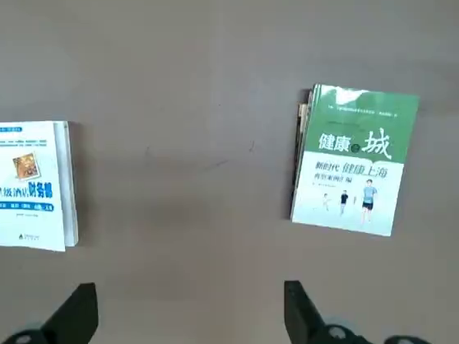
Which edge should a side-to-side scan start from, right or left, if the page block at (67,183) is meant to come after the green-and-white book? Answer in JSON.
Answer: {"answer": "right"}
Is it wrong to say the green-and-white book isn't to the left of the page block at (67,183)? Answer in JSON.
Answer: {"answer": "no"}
